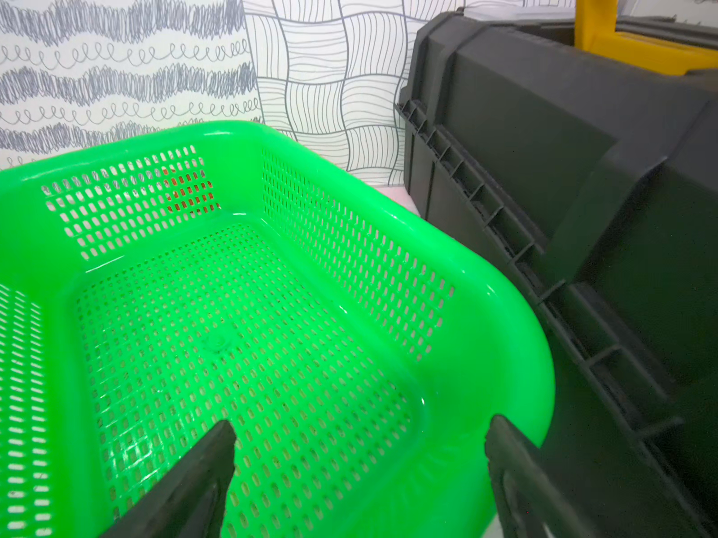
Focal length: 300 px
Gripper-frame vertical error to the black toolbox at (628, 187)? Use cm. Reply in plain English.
In gripper coordinates, the vertical correction needed to align with the black toolbox at (628, 187) is 6.2 cm up.
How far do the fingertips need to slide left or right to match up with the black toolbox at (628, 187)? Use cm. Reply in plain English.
The lateral offset of the black toolbox at (628, 187) from the gripper fingertips is 9.7 cm to the right.
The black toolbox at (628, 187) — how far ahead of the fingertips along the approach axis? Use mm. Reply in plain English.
Along the gripper's pointing direction, the black toolbox at (628, 187) lies ahead of the fingertips by 46 mm.
